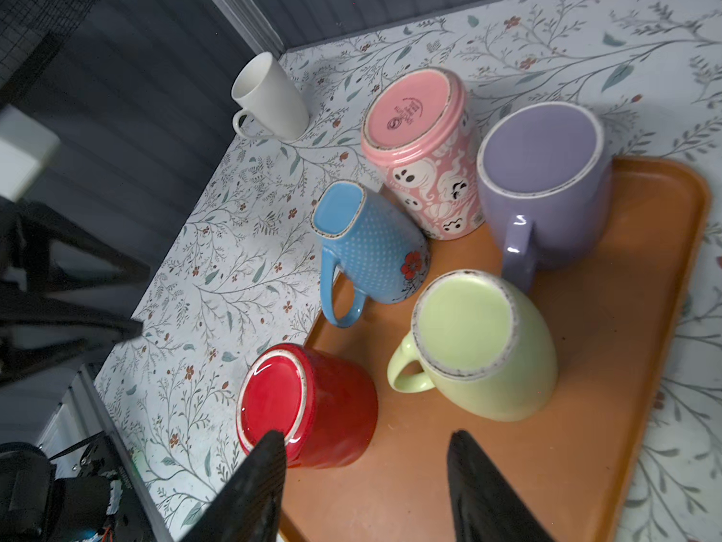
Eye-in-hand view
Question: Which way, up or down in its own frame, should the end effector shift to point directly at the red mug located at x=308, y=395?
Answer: Down

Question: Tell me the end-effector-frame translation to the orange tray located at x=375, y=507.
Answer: 0.9 cm to the right, 18.9 cm down and 8.5 cm forward

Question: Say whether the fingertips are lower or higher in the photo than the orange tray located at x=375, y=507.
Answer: Higher

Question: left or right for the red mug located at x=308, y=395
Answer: Left

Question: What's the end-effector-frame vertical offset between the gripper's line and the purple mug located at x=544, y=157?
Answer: 5.2 cm up

